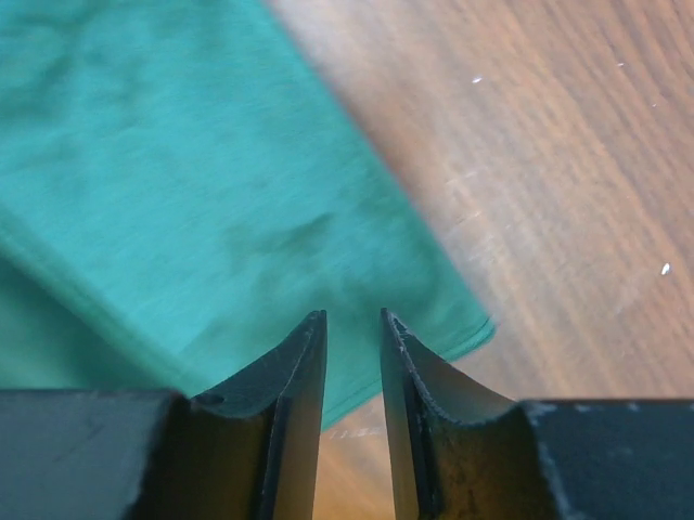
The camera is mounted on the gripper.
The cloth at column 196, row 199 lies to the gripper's left.
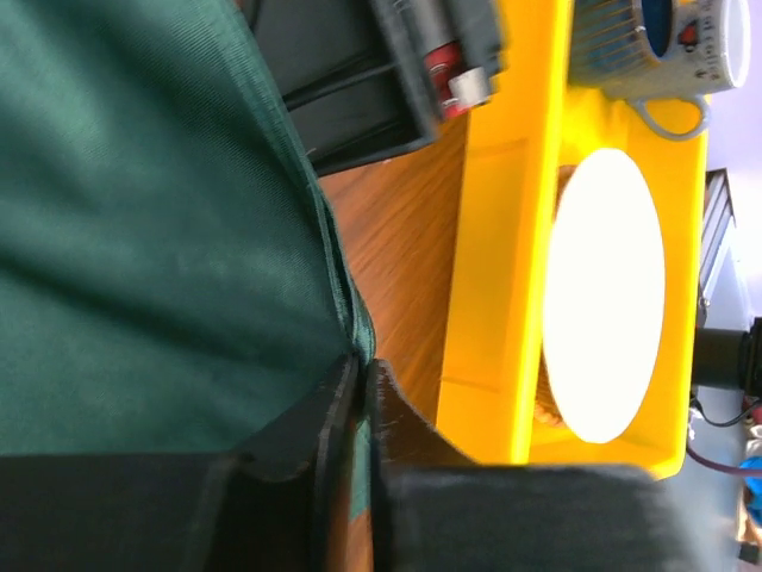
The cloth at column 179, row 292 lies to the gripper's left.
